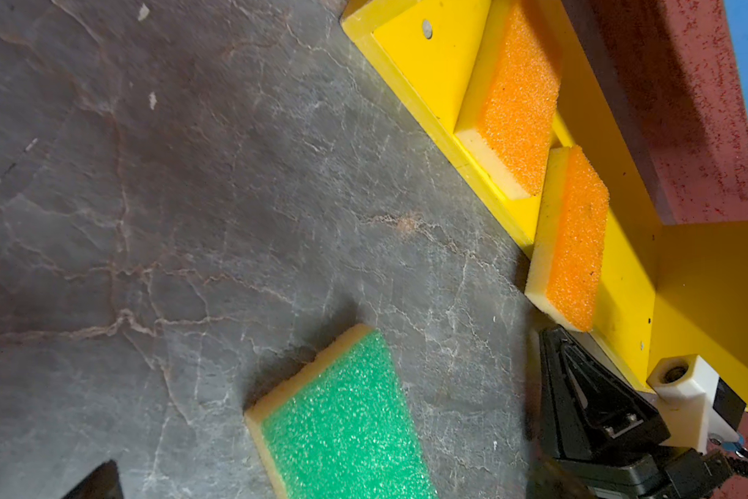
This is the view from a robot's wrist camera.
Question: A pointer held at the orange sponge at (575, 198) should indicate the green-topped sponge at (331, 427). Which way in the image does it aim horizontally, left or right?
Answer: left

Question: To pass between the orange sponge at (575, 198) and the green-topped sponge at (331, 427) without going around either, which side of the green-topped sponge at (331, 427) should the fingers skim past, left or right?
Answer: right

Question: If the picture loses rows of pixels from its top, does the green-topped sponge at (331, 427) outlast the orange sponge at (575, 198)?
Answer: yes

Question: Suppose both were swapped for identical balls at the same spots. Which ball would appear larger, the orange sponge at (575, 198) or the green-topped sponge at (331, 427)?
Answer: the green-topped sponge

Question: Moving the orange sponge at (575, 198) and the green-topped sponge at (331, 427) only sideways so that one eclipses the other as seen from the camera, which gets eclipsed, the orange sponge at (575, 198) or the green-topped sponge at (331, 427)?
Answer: the orange sponge

